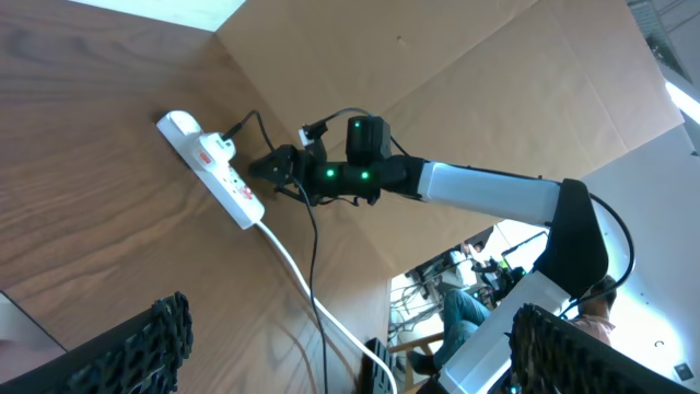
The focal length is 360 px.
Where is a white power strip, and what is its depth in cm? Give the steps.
Position in the image: (208, 152)
Endpoints: (174, 110), (262, 215)
Apparent span = √((262 - 174)² + (215 - 110)²) = 137 px
True span ≈ 20.6 cm
Depth = focal length · true span / apparent span = 360 · 20.6 / 137 = 54.1 cm
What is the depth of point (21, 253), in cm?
29.0
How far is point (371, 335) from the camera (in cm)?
72.9
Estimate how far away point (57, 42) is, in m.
0.45
